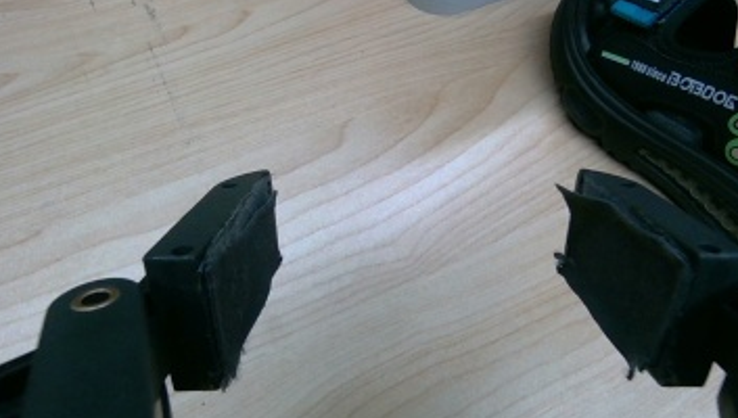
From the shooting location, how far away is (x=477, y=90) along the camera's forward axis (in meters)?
0.23

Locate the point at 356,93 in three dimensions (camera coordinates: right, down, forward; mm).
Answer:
(-6, -58, 229)

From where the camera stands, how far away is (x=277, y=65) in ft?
0.78

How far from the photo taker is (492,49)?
0.813ft

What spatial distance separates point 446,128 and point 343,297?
3.83 inches

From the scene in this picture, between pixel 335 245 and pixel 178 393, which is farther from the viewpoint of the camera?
pixel 335 245

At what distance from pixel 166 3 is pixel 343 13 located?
0.325ft

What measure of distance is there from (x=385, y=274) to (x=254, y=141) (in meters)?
0.09

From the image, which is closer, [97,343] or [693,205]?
[97,343]

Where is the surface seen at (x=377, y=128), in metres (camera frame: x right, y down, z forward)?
(0.004, -0.038, 0.218)

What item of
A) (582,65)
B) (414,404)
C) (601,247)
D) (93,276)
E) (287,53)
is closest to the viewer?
(601,247)

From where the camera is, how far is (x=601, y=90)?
202 millimetres

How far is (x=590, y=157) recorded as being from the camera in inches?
8.35

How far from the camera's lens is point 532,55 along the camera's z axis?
24.6 centimetres

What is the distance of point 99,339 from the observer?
0.210 ft

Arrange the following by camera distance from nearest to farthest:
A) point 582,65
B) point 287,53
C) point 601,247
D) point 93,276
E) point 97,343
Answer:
point 97,343 → point 601,247 → point 93,276 → point 582,65 → point 287,53

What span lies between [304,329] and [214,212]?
0.09 meters

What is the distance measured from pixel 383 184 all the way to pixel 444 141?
0.04m

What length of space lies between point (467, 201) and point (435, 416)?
0.09 meters

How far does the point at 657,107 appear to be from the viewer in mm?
188

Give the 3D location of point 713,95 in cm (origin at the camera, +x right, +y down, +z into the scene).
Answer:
(13.4, -4.4, 16.8)

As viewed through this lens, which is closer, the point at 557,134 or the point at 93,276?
the point at 93,276

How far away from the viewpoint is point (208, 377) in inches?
3.11
